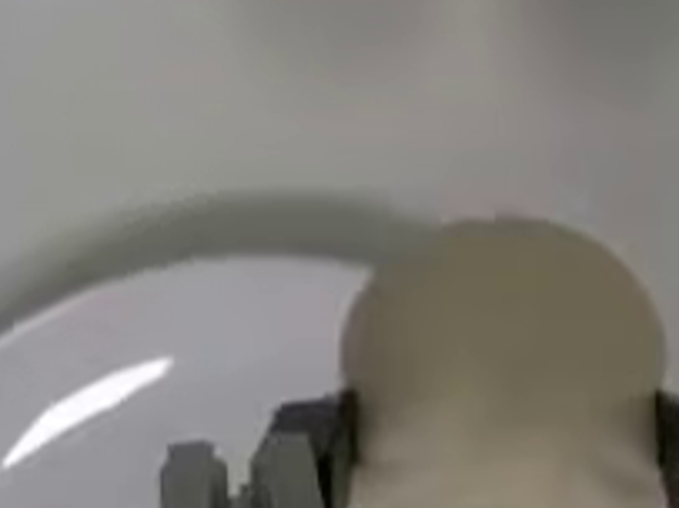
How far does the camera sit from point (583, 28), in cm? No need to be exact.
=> 45
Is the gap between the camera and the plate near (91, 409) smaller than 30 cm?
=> No
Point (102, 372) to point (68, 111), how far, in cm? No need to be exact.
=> 10
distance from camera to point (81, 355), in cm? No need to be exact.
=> 42
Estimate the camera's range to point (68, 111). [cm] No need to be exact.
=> 44
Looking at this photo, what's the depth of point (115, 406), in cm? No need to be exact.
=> 42
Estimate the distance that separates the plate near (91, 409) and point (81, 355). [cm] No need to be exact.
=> 2
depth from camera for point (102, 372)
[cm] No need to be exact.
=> 42
